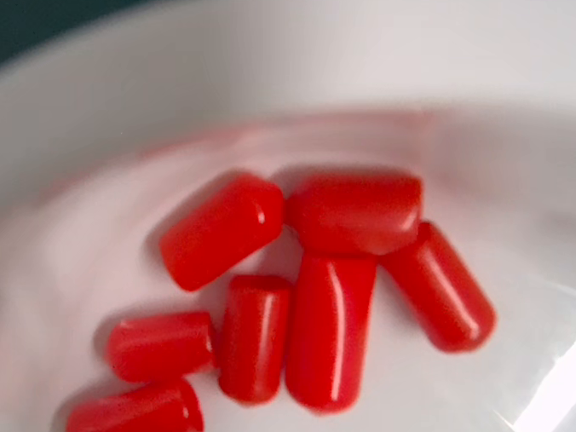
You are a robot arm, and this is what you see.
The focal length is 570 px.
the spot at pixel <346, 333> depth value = 90 millimetres
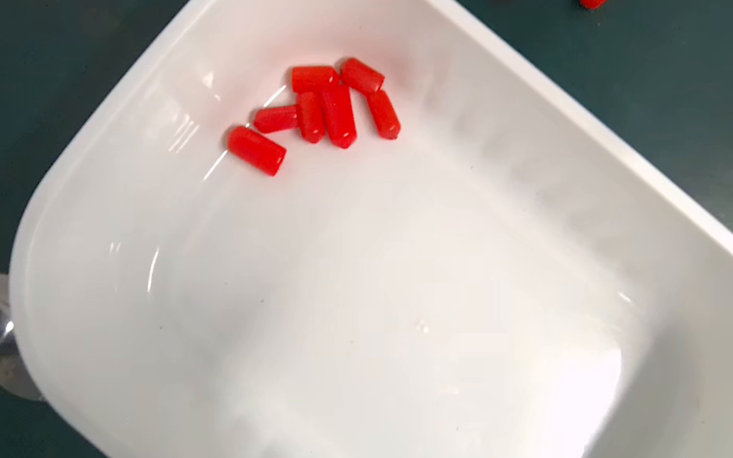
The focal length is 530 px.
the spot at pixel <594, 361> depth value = 216 millimetres
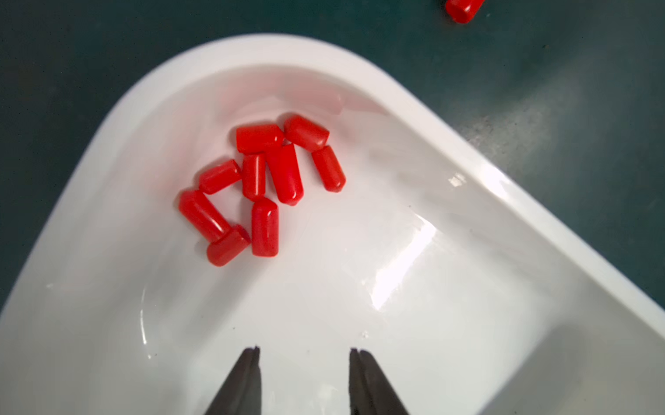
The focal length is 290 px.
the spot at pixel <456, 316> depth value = 159 millimetres
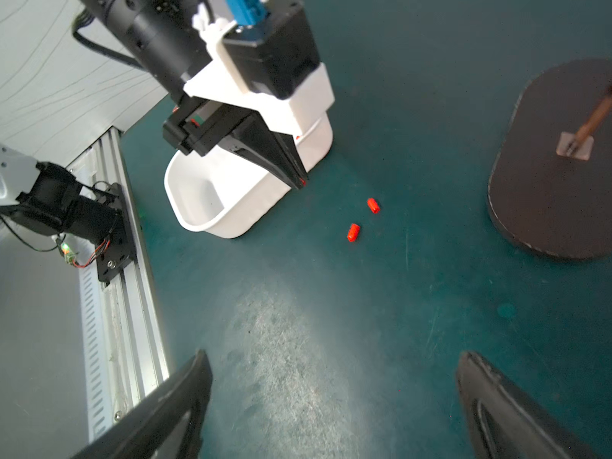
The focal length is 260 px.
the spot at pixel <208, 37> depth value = 125 millimetres
